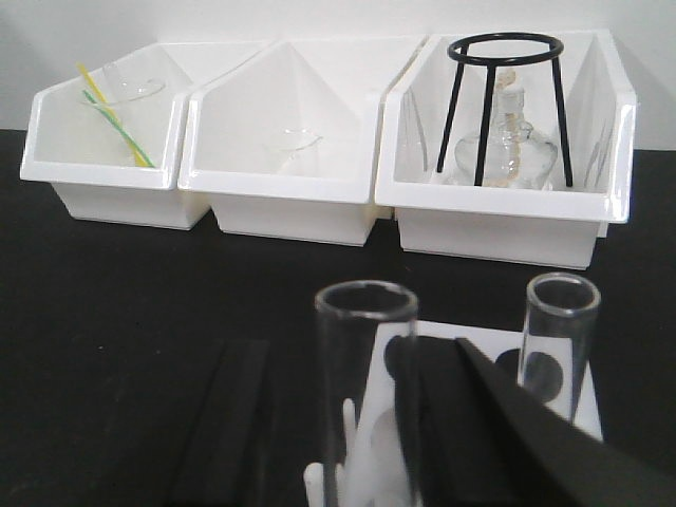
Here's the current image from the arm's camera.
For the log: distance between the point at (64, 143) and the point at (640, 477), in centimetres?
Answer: 51.1
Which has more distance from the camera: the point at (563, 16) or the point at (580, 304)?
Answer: point at (563, 16)
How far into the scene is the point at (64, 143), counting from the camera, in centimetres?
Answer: 47.3
